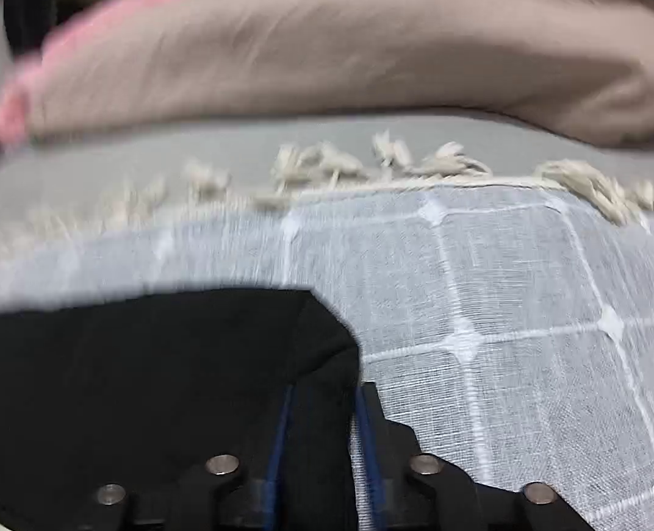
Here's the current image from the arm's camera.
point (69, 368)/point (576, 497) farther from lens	point (69, 368)
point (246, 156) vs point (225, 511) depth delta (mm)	165
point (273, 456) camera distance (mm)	80
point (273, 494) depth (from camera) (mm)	69
